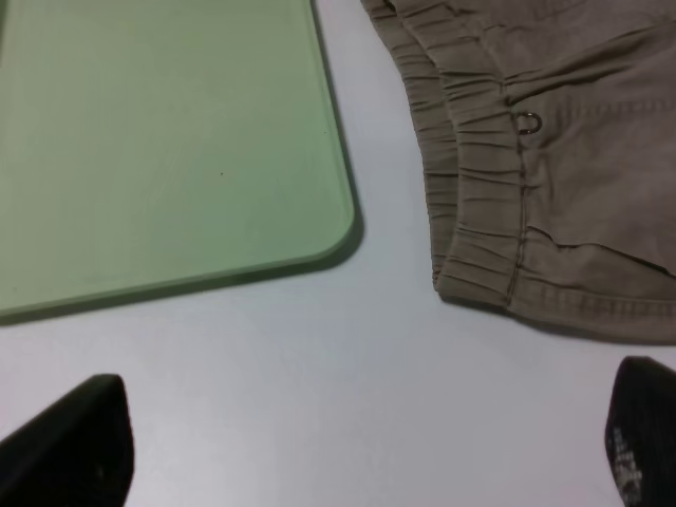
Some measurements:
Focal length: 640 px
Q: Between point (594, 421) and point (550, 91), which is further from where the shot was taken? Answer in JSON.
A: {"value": "point (550, 91)"}
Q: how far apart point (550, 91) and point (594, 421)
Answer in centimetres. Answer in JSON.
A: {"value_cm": 21.4}
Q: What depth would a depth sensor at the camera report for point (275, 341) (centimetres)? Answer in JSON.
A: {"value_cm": 37.8}
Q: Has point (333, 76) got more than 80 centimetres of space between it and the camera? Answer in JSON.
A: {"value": false}
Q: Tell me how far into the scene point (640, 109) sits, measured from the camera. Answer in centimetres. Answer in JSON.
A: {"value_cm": 42.6}
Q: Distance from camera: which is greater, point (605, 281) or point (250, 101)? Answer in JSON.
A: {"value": "point (250, 101)"}
